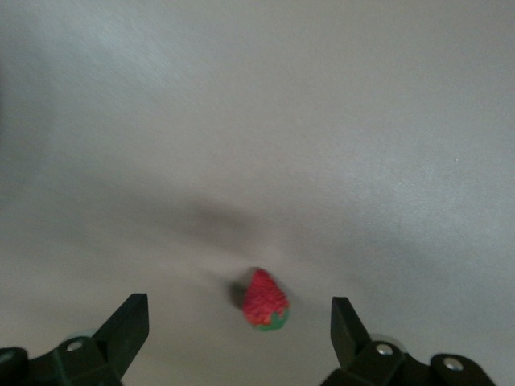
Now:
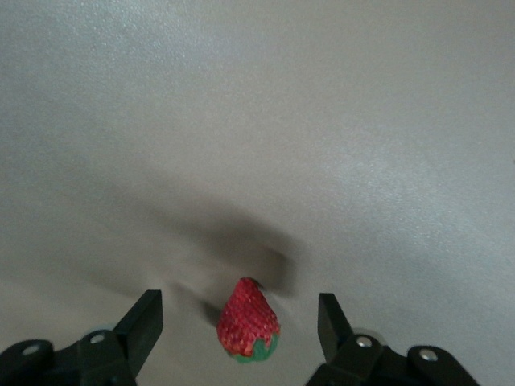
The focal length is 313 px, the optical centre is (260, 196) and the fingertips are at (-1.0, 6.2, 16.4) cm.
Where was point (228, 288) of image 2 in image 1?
[240, 273]
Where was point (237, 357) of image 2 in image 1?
[259, 326]
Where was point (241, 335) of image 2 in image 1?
[260, 310]
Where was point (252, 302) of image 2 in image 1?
[266, 286]
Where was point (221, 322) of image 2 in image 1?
[243, 302]
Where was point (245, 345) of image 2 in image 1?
[264, 317]
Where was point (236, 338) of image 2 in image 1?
[256, 312]
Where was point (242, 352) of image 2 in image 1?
[262, 322]
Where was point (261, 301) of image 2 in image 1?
[273, 285]
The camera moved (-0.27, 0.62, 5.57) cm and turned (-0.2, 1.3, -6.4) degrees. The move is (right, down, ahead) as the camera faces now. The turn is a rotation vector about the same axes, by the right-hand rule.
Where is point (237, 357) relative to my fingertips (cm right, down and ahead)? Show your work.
Same point in image 1: (259, 326)
Lens distortion: small
Corrected for the turn = (259, 326) rotated by (0.2, -1.3, 6.4) degrees = (237, 324)
Shift in y = 324 − 357 = -33 px
Pixels from centre = 324 − 196 = 128 px
Depth = (focal length × move down − pixels from centre × move ahead) ÷ shift = (313 × 0.62 − 128 × 5.57) ÷ (-33) = (194.06 − 712.96) ÷ (-33) = -518.9 ÷ (-33) = 15.7 cm
Right of the camera = (x − centre x) × depth ÷ focal length = (237 − 260) × 15.7 ÷ 313 = -1.2 cm
Down from the camera = (y − centre y) × depth ÷ focal length = (357 − 196) × 15.7 ÷ 313 = 8.1 cm
From the fingertips = (right, down, depth) − fingertips = (-1.2, 8.1, 15.7) − (-1.0, 6.2, 16.4) = (-0.2, 1.9, -0.7) cm
Would closing now pinch that exact spot? no
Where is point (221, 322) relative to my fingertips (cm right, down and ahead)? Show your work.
Same point in image 1: (243, 302)
Lens distortion: small
Corrected for the turn = (243, 302) rotated by (0.2, -1.3, 6.4) degrees = (224, 298)
Shift in y = 298 − 322 = -24 px
Pixels from centre = 298 − 196 = 102 px
Depth = (focal length × move down − pixels from centre × move ahead) ÷ shift = (313 × 0.62 − 102 × 5.57) ÷ (-24) = (194.06 − 568.14) ÷ (-24) = -374.08 ÷ (-24) = 15.6 cm
Right of the camera = (x − centre x) × depth ÷ focal length = (221 − 260) × 15.6 ÷ 313 = -1.9 cm
Down from the camera = (y − centre y) × depth ÷ focal length = (322 − 196) × 15.6 ÷ 313 = 6.3 cm
From the fingertips = (right, down, depth) − fingertips = (-1.9, 6.3, 15.6) − (-1.0, 6.2, 16.4) = (-0.9, 0.1, -0.8) cm
Would closing now pinch that exact spot? yes
